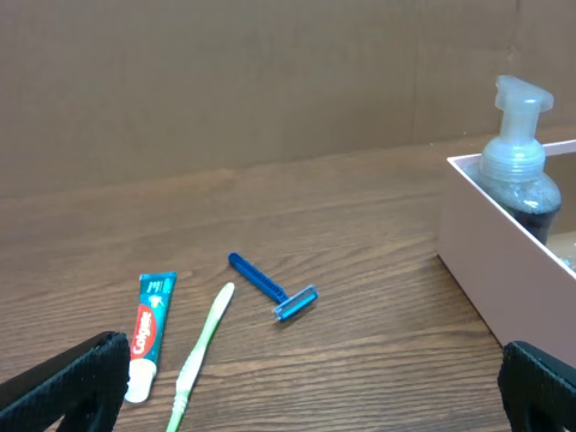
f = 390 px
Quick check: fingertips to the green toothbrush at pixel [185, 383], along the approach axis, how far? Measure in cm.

13

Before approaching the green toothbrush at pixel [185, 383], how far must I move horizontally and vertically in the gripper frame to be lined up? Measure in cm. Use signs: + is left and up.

[9, -16]

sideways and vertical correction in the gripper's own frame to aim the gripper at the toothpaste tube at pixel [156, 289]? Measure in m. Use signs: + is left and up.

[0.14, -0.15]

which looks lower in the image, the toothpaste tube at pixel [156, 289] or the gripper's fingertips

the gripper's fingertips

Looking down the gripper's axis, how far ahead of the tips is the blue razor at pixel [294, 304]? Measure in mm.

190

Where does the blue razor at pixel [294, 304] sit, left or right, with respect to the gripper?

left

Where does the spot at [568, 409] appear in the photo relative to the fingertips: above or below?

below

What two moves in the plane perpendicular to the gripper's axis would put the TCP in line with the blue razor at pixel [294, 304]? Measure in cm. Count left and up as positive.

[1, -14]

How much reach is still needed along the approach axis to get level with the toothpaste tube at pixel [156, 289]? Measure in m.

0.22

